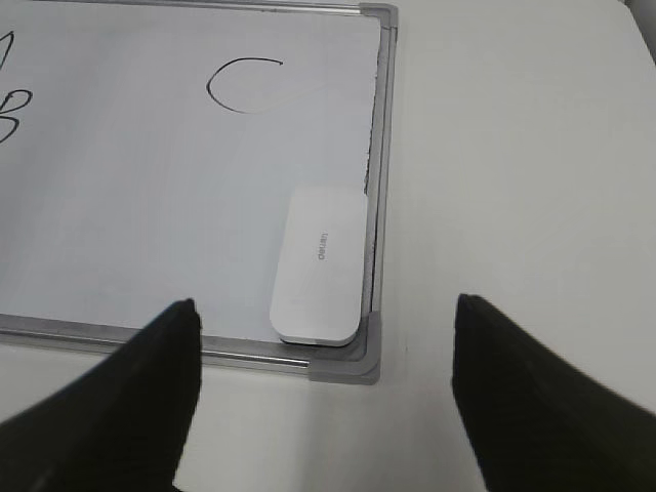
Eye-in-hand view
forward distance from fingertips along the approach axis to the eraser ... 21.1 centimeters.
